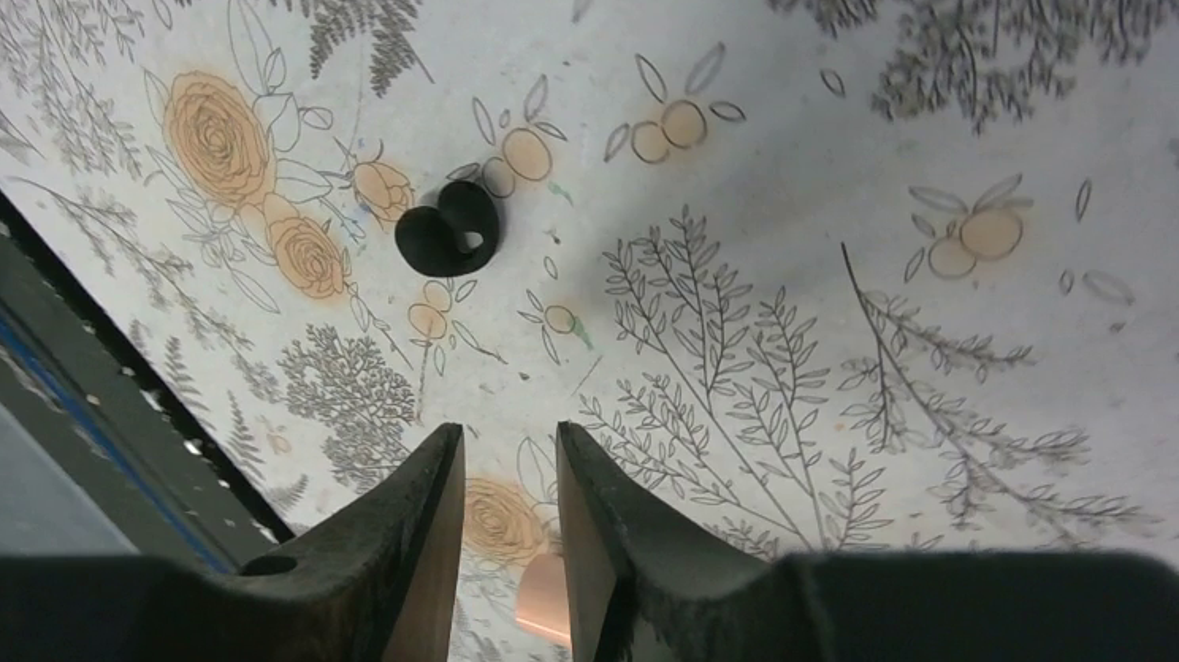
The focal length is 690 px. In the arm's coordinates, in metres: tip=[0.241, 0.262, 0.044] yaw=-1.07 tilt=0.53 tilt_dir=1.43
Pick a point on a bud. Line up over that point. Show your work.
Bud: at (449, 228)
Where the gripper would land: (578, 345)
Gap right in the picture ≈ -0.032 m
Gap up in the picture ≈ 0.030 m
Picture right, in the arm's axes = (cos(yaw), sin(yaw)) = (cos(-1.07), sin(-1.07)) = (0.480, -0.877)
Picture up, in the arm's axes = (-sin(yaw), cos(yaw)) = (0.877, 0.480)
Move = gap right × picture right + gap up × picture up = -0.032 × (0.480, -0.877) + 0.030 × (0.877, 0.480) = (0.011, 0.042) m
New position = tip + move = (0.241, 0.262) + (0.011, 0.042) = (0.252, 0.304) m
Distance to move = √(0.011² + 0.042²) = 0.043 m
Already lined up (within 0.02 m)? 0.043 ≥ 0.02, so no
